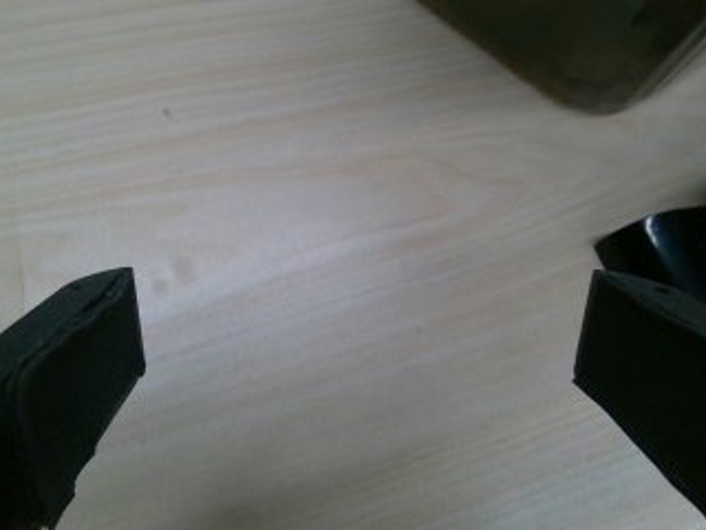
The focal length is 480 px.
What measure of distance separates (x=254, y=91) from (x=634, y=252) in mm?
142

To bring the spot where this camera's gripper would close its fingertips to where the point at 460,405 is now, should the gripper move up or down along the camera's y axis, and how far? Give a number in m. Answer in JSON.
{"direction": "down", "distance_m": 0.031}

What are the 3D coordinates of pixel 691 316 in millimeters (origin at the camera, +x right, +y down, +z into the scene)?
(51, 8, 76)

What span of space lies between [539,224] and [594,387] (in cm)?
8.5

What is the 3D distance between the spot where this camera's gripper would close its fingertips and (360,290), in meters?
0.03

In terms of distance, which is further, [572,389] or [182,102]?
[182,102]

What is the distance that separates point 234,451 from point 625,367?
90 mm

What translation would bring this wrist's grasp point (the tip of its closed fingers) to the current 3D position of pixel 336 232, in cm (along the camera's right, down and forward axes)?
(-0.6, -1.8, 4.2)

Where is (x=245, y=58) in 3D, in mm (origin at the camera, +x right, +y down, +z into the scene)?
(-44, -84, 192)

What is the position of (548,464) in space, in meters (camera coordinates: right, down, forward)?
(0.051, 0.052, 0.129)

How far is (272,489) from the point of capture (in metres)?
0.12

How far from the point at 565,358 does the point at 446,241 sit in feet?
0.16

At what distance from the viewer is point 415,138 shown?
0.18 metres

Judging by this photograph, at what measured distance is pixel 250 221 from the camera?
154 millimetres

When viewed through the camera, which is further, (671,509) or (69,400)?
(671,509)

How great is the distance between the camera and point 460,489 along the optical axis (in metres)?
0.12

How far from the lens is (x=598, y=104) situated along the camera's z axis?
7.55 inches

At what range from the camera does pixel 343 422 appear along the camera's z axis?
127 mm

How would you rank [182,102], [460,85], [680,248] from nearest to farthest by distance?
[680,248] → [182,102] → [460,85]

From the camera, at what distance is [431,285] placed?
0.15 meters

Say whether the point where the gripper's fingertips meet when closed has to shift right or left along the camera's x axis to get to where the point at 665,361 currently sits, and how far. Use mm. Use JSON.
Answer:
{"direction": "right", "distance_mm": 47}

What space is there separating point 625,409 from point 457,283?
2.79 inches

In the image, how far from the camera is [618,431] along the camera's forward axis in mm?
135

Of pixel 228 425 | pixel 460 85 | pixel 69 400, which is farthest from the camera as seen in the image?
pixel 460 85

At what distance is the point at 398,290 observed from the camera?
0.15 meters

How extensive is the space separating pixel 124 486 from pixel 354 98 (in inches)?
5.97
